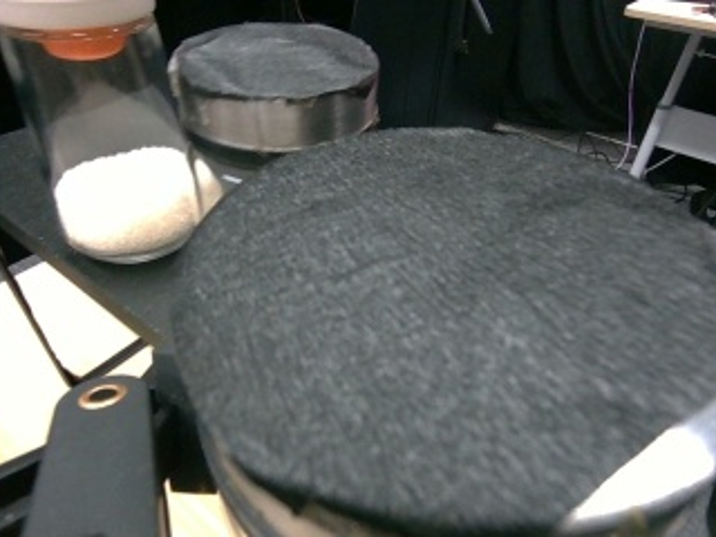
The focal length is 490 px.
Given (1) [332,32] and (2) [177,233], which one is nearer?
(1) [332,32]

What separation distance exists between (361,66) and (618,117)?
212.7cm

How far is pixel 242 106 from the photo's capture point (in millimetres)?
112

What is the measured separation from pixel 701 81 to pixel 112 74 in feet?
6.519

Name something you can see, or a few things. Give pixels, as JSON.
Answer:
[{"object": "white lid", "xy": [68, 12]}]

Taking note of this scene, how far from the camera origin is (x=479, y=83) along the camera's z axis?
1879mm

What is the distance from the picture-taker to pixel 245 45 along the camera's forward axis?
0.132m

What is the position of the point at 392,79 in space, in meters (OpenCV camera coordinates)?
(0.121, -0.652, 1.670)

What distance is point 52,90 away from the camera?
0.176m

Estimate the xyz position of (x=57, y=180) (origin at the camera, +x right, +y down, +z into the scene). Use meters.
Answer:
(-0.124, -0.036, 0.202)

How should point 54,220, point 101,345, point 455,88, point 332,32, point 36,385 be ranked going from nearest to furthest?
point 332,32
point 54,220
point 36,385
point 101,345
point 455,88

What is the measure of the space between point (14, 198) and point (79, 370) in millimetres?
231

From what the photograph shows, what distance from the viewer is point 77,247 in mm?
217

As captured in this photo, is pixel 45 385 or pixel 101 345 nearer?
pixel 45 385

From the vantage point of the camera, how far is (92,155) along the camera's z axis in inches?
7.51

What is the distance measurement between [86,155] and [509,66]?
2136mm

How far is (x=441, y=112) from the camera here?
174.0cm

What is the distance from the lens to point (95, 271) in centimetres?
22.2
